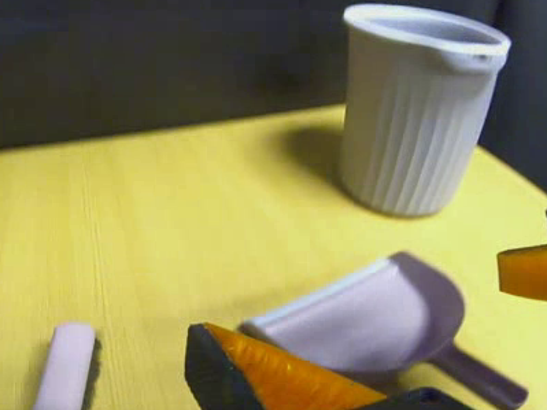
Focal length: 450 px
(1) Please compute the straight-line distance between the surface at column 303, row 155 and the surface at column 281, row 104.
Solution: Roughly 112 mm.
(2) Could you estimate how far the desktop at pixel column 137, row 213 is from the camera?
Solution: Roughly 541 mm.
(3) Range to the surface at column 281, row 104?
Solution: Roughly 742 mm.
(4) Which is more close to camera, the surface at column 25, row 2 or the surface at column 221, row 36?
Solution: The surface at column 25, row 2.
(5) What's the depth to the surface at column 114, row 59?
Solution: Roughly 548 mm.
(6) Work out how far the surface at column 303, row 155 is from the camera's viewpoint.
Solution: Roughly 707 mm.
(7) How far is the surface at column 233, row 188 from where the picture was taken?
Solution: Roughly 611 mm.
(8) Measure the straight-line distance from the surface at column 147, row 206 to the surface at column 221, row 36.
Solution: Roughly 298 mm.
